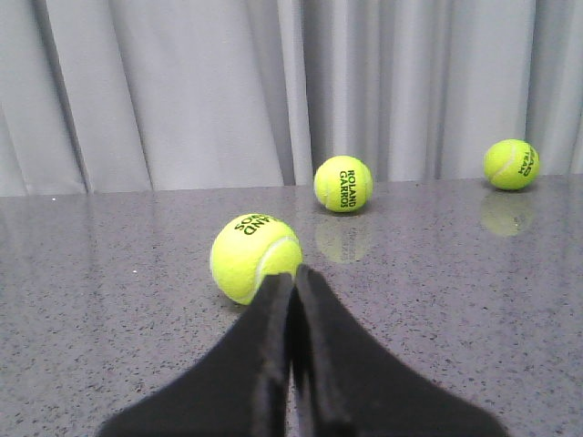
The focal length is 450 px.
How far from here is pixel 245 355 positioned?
77 mm

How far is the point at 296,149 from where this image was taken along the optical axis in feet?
2.16

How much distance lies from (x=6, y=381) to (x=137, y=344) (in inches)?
2.97

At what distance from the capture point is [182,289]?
37.2 cm

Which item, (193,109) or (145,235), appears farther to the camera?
(193,109)

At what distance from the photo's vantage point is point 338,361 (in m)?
0.07

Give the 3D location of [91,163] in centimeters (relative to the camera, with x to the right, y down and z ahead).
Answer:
(-29.3, -5.1, 65.6)

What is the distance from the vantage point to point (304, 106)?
64.4cm

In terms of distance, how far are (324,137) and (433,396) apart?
2.040 ft

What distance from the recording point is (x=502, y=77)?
0.62 metres

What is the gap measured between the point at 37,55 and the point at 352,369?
0.69 metres

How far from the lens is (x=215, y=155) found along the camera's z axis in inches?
26.03

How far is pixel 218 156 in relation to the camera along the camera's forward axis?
662mm

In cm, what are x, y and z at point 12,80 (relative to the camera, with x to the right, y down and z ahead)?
(-38.5, -16.2, 61.9)

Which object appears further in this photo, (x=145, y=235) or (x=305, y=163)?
(x=305, y=163)

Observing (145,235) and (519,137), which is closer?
(145,235)

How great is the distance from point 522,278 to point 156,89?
0.51 metres

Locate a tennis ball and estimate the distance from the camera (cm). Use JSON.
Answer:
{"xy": [255, 258], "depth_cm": 30.5}
